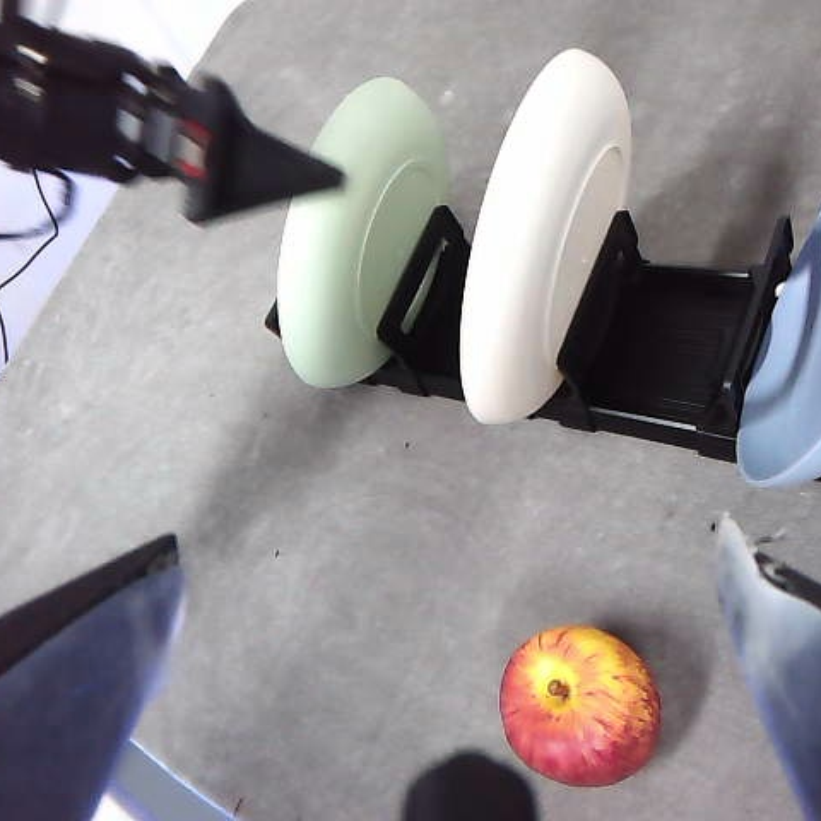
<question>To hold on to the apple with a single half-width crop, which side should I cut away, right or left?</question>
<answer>Left</answer>
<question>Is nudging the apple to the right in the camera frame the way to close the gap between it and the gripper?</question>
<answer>No</answer>
